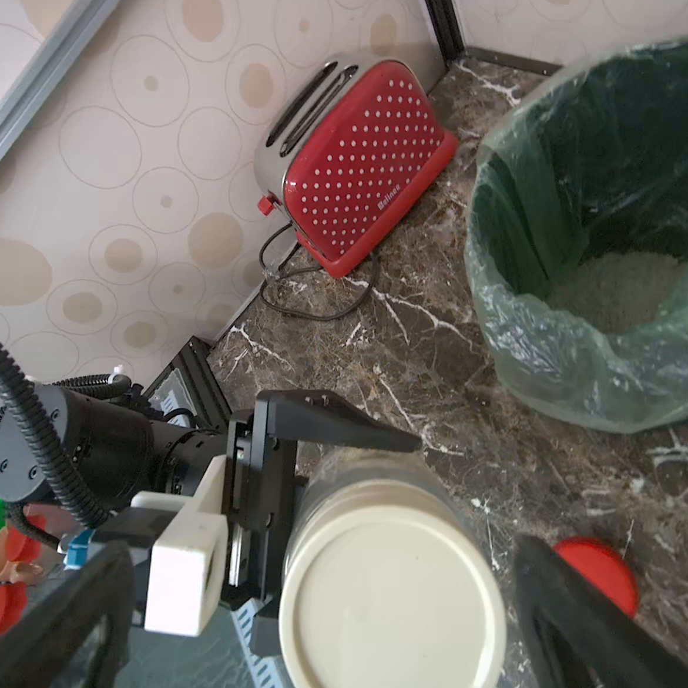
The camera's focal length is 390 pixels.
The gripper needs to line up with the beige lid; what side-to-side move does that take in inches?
right: 1.0 inches

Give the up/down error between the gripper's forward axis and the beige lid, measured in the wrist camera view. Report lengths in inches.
down: 2.3 inches

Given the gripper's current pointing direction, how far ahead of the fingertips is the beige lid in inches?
approx. 1.0 inches

